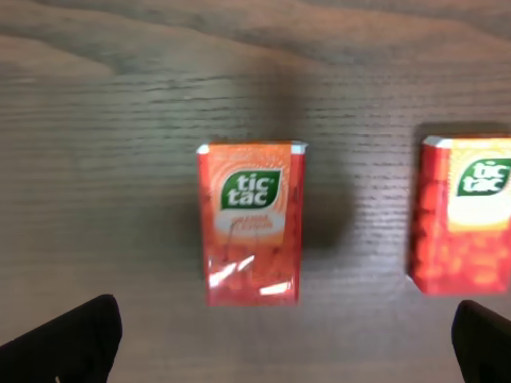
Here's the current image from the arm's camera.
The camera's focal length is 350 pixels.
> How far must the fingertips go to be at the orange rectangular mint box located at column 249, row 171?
5.1 cm
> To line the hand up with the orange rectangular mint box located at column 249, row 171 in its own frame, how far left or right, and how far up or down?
left: 1.3 cm / up: 2.7 cm
